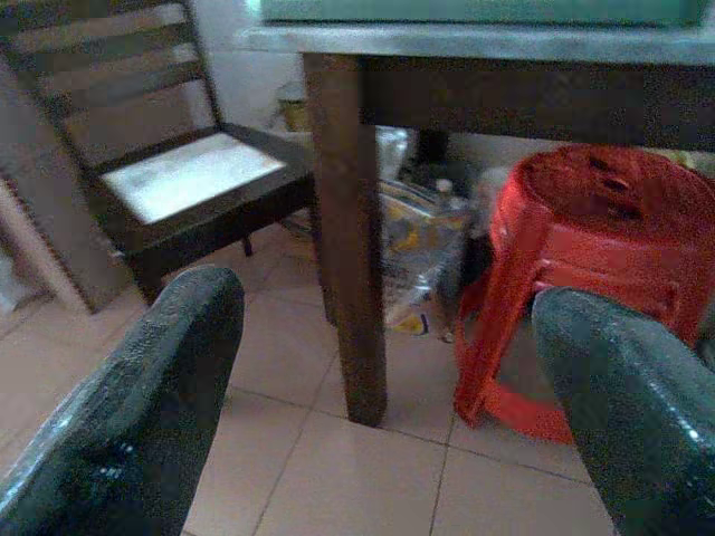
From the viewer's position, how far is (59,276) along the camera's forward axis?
102.2cm

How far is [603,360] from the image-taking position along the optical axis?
0.247ft

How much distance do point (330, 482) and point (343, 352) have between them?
247 millimetres

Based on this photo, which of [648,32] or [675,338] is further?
[648,32]

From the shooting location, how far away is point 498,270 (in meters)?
0.67

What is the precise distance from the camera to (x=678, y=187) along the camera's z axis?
62.1 centimetres

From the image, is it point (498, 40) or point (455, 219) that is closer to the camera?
point (498, 40)

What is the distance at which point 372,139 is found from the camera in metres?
0.49

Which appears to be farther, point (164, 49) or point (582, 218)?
point (164, 49)

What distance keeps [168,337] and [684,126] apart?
17.61 inches

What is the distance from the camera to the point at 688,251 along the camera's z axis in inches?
21.20

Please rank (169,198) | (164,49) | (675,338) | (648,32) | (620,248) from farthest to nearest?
(164,49), (169,198), (620,248), (648,32), (675,338)

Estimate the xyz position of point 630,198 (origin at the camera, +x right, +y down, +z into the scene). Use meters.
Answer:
(0.355, -0.091, 0.602)

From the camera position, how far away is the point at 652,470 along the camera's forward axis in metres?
0.06

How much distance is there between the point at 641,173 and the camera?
65.2 centimetres

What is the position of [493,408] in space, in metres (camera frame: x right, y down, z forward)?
(0.222, 0.243, 0.779)

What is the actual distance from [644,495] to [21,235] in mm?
1186

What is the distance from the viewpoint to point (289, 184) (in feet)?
2.52

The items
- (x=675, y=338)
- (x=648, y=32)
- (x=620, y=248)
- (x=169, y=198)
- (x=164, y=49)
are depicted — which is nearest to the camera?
(x=675, y=338)

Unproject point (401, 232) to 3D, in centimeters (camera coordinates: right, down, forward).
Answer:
(7.2, -6.3, 85.5)

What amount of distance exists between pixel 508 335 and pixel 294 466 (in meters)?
0.45

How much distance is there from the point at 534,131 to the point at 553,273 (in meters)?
0.24

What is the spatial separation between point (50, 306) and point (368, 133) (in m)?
1.04
